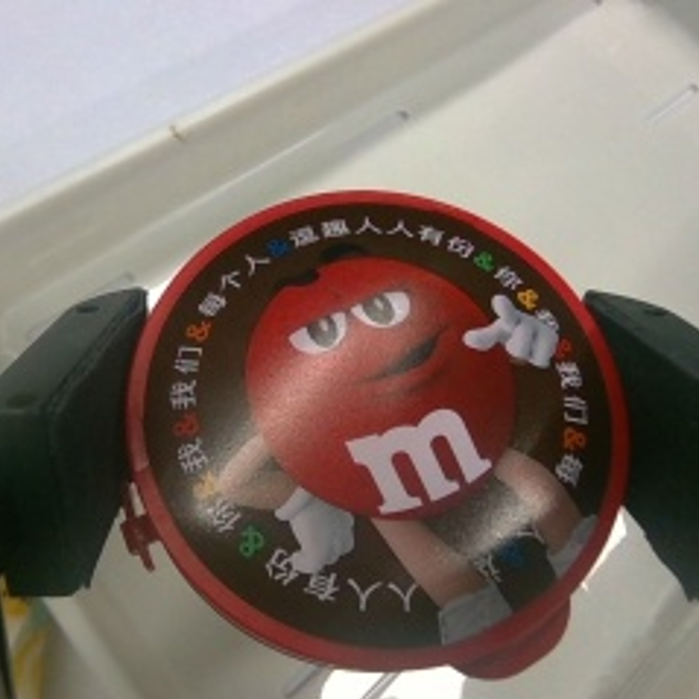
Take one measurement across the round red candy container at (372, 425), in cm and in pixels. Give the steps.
True size ≈ 6.4 cm
Edge pixels: (129, 410), (627, 451)
Size in pixels = sqrt((627 - 129)^2 + (451 - 410)^2) = 500 px
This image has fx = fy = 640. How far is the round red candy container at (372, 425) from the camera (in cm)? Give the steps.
Distance from the camera = focal length * true size / size in pixels = 640 * 6.4 / 500 = 8.2 cm
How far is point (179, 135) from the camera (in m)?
0.18
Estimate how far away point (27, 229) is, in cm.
16.6
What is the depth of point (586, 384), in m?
0.09
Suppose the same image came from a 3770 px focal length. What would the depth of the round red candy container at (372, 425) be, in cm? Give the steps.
Distance from the camera = focal length * true size / size in pixels = 3770 * 6.4 / 500 = 48.3 cm
